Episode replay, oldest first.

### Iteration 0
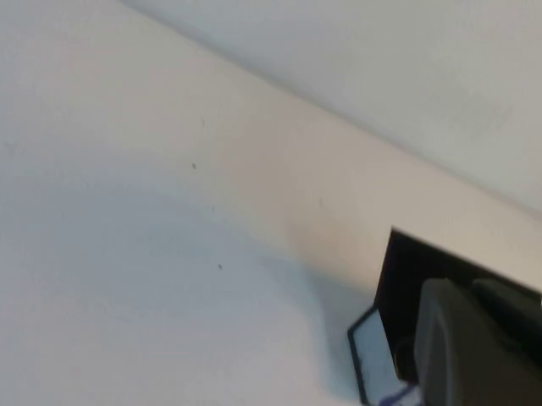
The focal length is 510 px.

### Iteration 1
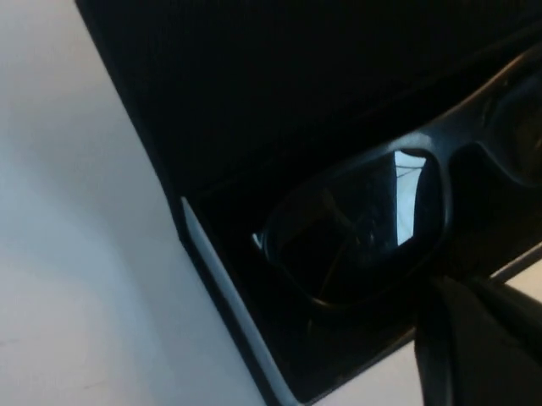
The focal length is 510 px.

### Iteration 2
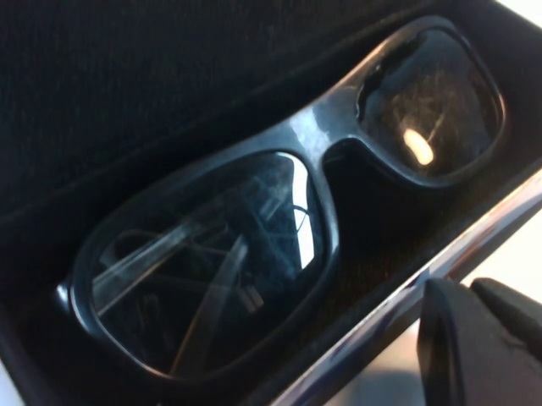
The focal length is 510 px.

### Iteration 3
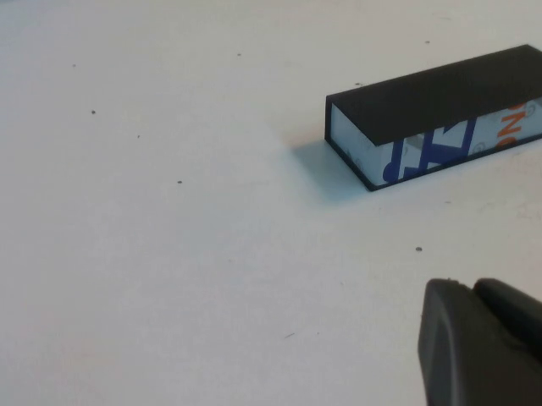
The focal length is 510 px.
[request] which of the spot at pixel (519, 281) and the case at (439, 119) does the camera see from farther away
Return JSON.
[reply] {"estimate": "case at (439, 119)"}
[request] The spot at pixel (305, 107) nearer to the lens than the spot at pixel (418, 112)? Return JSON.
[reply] {"estimate": false}
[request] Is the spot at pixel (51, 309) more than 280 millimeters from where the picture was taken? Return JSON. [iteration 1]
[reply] {"estimate": false}
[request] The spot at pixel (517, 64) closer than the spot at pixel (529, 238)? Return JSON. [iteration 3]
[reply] {"estimate": false}
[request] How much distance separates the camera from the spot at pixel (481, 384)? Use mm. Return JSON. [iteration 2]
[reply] {"estimate_mm": 72}
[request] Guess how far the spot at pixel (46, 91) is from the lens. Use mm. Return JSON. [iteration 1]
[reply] {"estimate_mm": 214}
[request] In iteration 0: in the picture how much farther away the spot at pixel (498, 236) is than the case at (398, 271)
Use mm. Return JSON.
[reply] {"estimate_mm": 303}
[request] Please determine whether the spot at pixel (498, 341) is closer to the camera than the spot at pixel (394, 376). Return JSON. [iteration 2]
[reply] {"estimate": true}
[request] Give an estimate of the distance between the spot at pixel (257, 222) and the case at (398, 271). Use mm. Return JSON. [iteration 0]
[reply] {"estimate_mm": 122}
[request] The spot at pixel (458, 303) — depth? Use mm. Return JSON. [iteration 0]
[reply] {"estimate_mm": 98}
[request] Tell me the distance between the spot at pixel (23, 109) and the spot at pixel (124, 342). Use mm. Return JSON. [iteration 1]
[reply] {"estimate_mm": 106}
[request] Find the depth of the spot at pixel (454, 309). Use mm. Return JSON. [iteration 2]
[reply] {"estimate_mm": 95}
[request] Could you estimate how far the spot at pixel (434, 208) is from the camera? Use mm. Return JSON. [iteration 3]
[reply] {"estimate_mm": 302}
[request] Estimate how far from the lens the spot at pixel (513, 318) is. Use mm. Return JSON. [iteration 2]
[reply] {"estimate_mm": 92}
